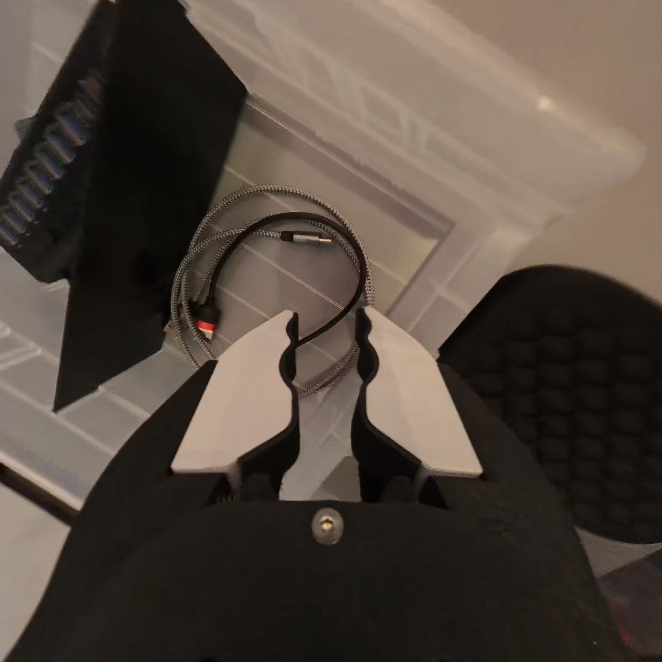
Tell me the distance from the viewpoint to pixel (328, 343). It's 18.6 cm away.
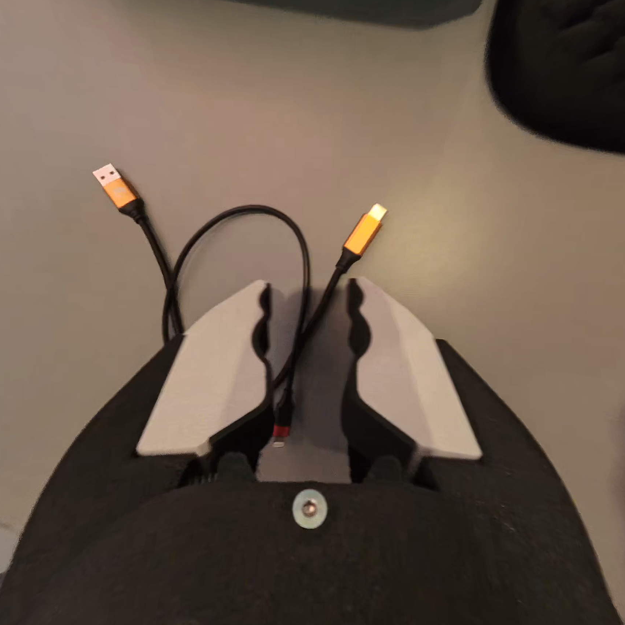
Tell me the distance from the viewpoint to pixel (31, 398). It's 21.7 cm away.
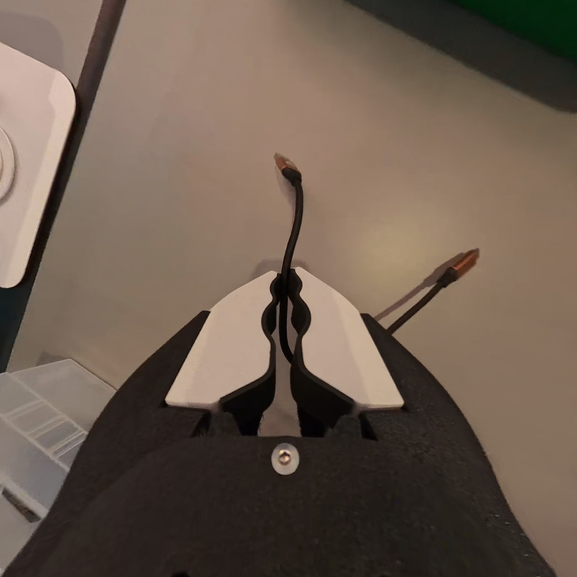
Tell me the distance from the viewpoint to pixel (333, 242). It's 19.4 cm away.
